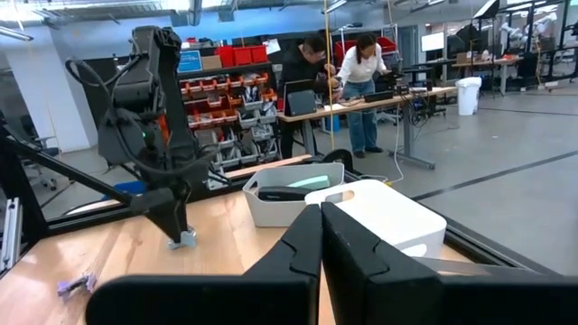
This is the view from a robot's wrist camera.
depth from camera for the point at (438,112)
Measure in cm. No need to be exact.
482 cm

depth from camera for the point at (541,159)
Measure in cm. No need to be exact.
268 cm

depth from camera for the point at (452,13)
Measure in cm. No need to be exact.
491 cm

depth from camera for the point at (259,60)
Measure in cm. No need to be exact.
229 cm

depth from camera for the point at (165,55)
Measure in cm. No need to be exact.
66 cm

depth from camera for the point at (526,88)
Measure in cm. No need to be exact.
531 cm

